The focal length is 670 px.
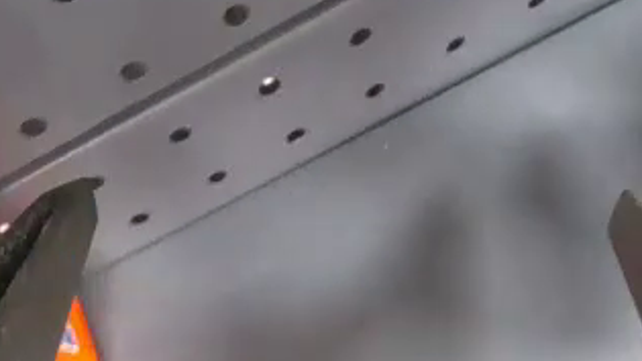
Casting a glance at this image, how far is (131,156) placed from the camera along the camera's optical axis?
0.165m

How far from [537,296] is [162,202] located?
103 millimetres

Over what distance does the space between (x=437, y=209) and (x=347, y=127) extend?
0.115 feet

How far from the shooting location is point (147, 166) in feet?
0.559

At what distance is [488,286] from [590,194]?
3.7 cm

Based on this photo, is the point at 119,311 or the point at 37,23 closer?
the point at 37,23

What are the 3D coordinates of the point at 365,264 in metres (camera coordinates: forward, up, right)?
(0.180, -0.022, 0.012)

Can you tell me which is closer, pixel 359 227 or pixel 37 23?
pixel 37 23

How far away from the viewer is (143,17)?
0.135m

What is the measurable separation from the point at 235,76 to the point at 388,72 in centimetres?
4.6

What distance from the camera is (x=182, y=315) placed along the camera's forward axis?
182mm

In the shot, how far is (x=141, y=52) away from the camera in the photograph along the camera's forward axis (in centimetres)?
14.2

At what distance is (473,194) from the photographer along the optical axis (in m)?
0.184

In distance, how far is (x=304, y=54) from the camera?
163mm

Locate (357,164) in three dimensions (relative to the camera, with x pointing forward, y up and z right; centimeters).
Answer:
(19.4, 0.5, 1.1)

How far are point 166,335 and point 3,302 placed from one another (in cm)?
9.2

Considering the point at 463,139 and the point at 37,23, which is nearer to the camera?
the point at 37,23

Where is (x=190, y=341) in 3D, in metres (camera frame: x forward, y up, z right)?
(0.178, -0.044, -0.035)

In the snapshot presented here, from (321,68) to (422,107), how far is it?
0.041m

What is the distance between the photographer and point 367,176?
0.628ft

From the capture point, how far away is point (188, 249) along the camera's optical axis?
191 millimetres
